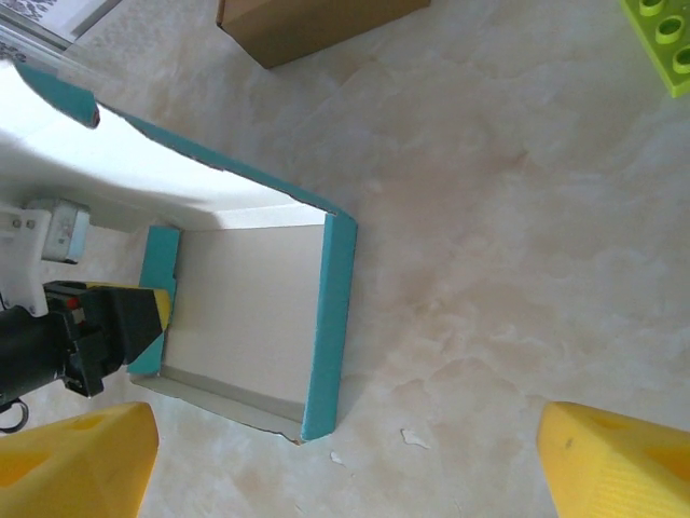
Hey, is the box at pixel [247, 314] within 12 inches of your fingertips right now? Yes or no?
Yes
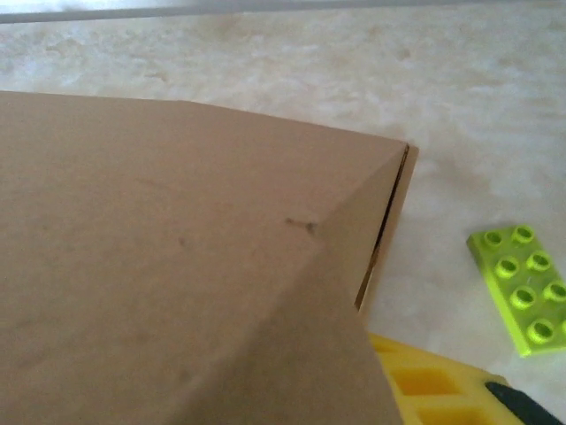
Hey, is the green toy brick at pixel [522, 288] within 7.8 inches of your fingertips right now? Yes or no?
Yes
